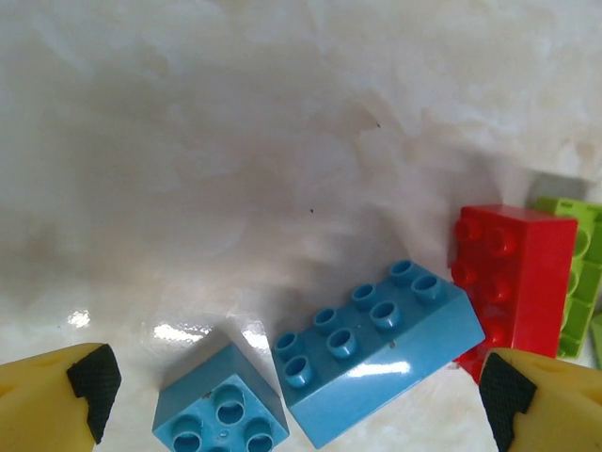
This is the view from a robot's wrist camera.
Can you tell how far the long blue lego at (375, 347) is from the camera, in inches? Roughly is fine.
4 inches
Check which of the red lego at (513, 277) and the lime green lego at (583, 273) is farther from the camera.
the lime green lego
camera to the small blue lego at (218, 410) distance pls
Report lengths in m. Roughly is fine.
0.11 meters
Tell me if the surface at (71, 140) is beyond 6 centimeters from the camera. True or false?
true
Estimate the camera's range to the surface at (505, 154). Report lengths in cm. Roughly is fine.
14 centimeters
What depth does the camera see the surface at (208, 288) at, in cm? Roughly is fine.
13 centimeters
